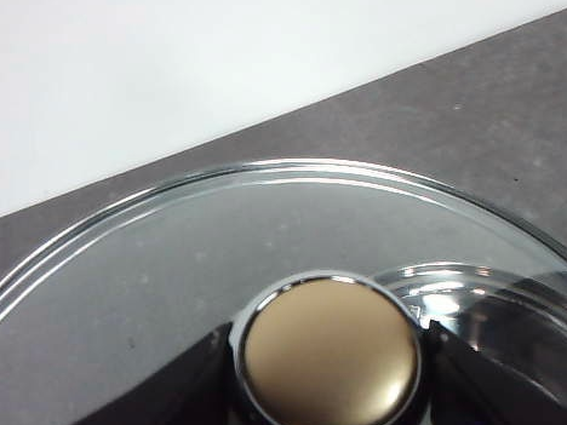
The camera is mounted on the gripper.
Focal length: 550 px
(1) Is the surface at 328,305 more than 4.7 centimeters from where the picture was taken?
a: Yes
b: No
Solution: a
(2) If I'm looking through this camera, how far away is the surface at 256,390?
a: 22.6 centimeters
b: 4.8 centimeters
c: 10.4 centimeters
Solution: c
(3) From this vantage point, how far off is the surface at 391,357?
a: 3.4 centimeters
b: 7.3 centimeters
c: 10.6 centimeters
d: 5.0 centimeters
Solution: c
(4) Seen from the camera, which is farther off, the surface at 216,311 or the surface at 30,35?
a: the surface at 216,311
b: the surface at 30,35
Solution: b
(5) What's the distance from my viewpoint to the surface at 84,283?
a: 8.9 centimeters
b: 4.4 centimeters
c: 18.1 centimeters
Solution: c
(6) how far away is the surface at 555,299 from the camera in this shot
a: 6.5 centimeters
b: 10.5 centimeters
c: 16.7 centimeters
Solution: c
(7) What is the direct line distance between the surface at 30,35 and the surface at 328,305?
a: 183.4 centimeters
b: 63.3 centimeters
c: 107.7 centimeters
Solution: b
